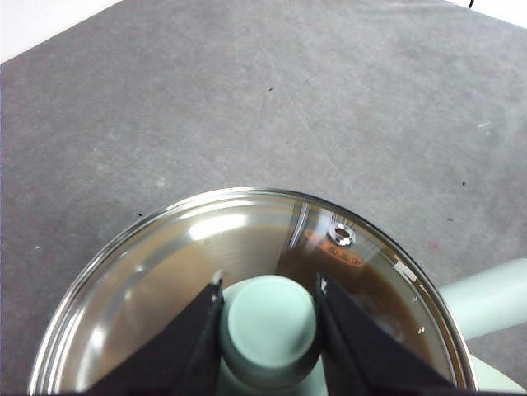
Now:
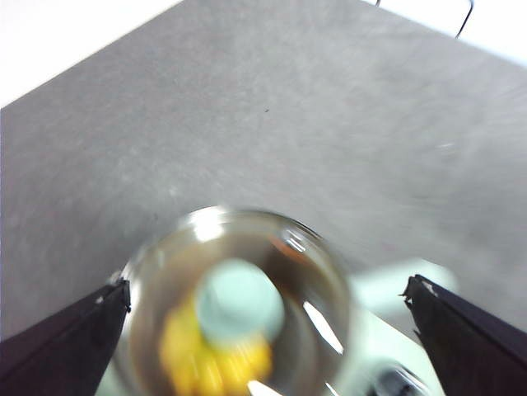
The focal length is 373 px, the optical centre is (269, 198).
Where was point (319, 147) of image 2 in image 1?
[335, 128]
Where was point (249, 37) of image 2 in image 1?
[247, 12]
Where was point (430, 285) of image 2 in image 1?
on the gripper
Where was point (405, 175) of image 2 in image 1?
[440, 159]
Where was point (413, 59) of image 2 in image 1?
[433, 34]
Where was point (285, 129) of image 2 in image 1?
[294, 109]
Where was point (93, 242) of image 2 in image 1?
[59, 247]
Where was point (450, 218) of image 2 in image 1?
[499, 207]
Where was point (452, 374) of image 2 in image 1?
on the gripper
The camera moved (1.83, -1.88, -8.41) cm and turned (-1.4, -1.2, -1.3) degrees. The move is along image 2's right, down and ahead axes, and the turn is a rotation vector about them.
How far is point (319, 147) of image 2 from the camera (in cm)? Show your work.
Same point in image 1: (335, 128)
Lens distortion: small
Without the rotation = (335, 128) rotated by (1.4, 1.2, 1.3) degrees = (345, 120)
Disparity in y = 120 − 147 = -27 px
Pixels from centre = 120 − 198 = -78 px
Depth = (focal length × move down − pixels from centre × move ahead) / disparity = (373 × (-1.88) − (-78) × (-8.41)) / (-27) = (-701.24 − 655.98) / (-27) = -1357.22 / (-27) = 50.3 cm
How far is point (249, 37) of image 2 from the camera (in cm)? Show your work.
Same point in image 1: (247, 12)
Lens distortion: small
Without the rotation = (247, 12) rotated by (1.4, 1.2, 1.3) degrees = (259, 0)
Disparity in y = 0 − 37 = -37 px
Pixels from centre = 0 − 198 = -198 px
Depth = (focal length × move down − pixels from centre × move ahead) / disparity = (373 × (-1.88) − (-198) × (-8.41)) / (-37) = (-701.24 − 1665.18) / (-37) = -2366.42 / (-37) = 64.0 cm
